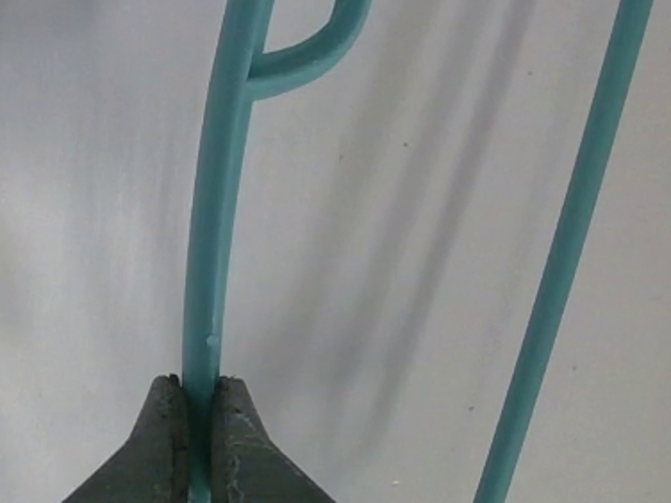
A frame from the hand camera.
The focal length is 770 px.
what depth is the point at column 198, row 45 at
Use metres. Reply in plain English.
The point at column 198, row 45 sits 0.173 m from the camera.

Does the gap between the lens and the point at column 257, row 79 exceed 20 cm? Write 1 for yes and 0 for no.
0

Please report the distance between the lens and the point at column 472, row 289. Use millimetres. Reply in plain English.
Looking through the camera, the point at column 472, row 289 is about 223 mm away.

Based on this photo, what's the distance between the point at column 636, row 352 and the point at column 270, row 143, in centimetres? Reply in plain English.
The vector from the point at column 636, row 352 to the point at column 270, row 143 has a length of 14.4 cm.

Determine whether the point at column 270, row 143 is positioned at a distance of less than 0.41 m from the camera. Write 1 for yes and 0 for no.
1

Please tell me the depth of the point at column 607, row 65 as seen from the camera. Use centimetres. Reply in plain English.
The point at column 607, row 65 appears at a camera distance of 22.7 cm.

